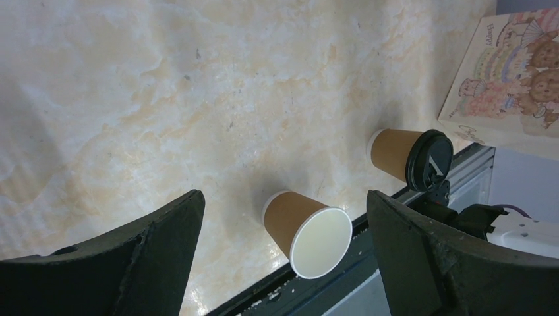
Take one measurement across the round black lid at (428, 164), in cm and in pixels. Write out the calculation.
Actual span ≈ 8.5 cm
Edges: (423, 191), (436, 129)
Apparent span = √((436 - 423)² + (191 - 129)²) = 63 px
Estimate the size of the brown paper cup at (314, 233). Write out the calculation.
Actual span ≈ 10.7 cm
Edges: (286, 191), (335, 265)
Apparent span = √((335 - 286)² + (265 - 191)²) = 89 px
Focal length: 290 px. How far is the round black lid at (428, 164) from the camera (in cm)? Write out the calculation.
Depth = focal length · actual span / apparent span = 290 · 8.5 / 63 = 39.1 cm
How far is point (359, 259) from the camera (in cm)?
52.4
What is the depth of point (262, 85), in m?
0.328
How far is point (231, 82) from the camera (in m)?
0.307
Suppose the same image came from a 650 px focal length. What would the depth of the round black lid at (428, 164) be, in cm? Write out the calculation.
Depth = focal length · actual span / apparent span = 650 · 8.5 / 63 = 87.7 cm
